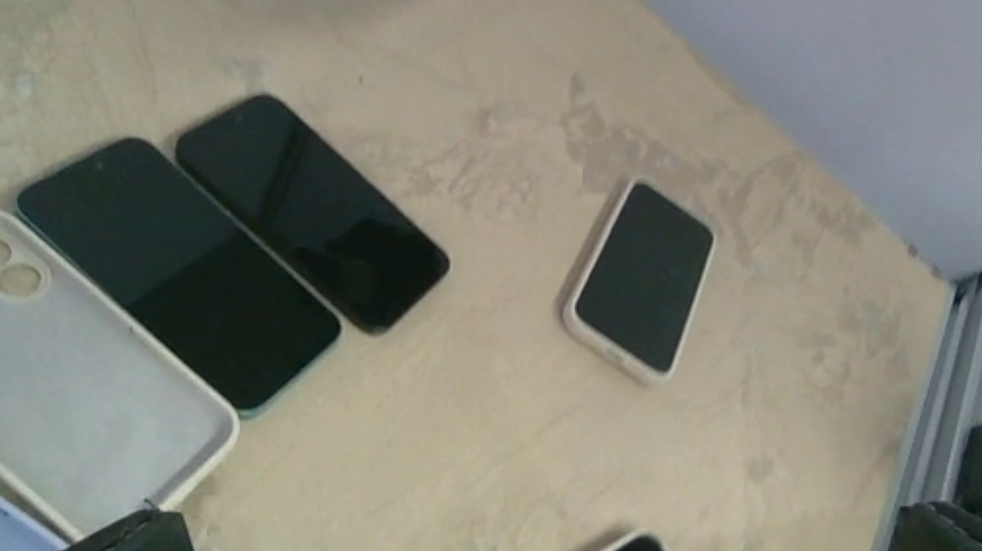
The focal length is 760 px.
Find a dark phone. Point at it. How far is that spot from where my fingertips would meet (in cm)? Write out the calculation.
Where the fingertips would meet: pixel (539, 550), depth ≈ 9.5 cm
Dark phone: pixel (121, 211), depth ≈ 35.3 cm
Forward = object depth − fingertip depth = 35.3 − 9.5 = 25.8 cm
Right of the fingertips ≈ -19.1 cm
Down from the fingertips ≈ -6.6 cm
Distance = √(forward² + right² + down²) = √(25.8² + (-19.1)² + (-6.6)²) = 32.8 cm
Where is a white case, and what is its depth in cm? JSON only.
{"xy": [47, 384], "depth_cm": 30.5}
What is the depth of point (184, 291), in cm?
34.8
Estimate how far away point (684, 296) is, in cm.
49.2
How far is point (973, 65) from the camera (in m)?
0.65
